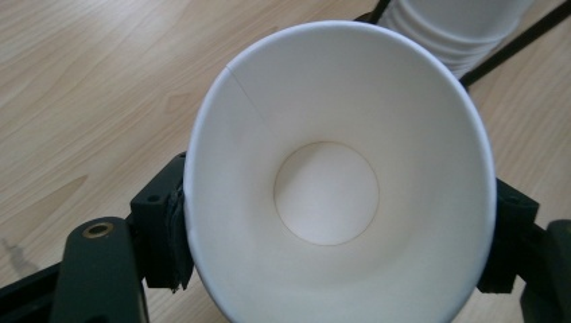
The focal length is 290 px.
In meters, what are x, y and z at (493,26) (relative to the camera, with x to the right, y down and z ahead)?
(0.106, -0.069, 0.147)

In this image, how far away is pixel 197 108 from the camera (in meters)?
0.20

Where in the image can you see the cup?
(337, 187)

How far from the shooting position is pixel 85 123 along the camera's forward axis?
192 millimetres

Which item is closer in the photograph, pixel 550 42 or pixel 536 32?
pixel 536 32

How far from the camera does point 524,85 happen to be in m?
0.25

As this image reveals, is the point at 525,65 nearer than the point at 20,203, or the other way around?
the point at 20,203

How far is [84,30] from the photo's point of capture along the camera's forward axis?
0.22 metres

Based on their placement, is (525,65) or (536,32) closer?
(536,32)

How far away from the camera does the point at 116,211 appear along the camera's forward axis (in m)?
0.18

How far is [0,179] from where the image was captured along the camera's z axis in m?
0.17

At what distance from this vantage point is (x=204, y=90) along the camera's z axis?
21.1cm

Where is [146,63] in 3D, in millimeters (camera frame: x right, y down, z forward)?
(-102, -72, 213)

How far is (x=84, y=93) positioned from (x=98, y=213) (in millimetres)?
86

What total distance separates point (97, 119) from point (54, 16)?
9.5 centimetres

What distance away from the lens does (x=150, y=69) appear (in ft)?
0.69

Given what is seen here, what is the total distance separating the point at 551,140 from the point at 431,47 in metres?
0.16

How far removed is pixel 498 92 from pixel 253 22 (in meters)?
0.21
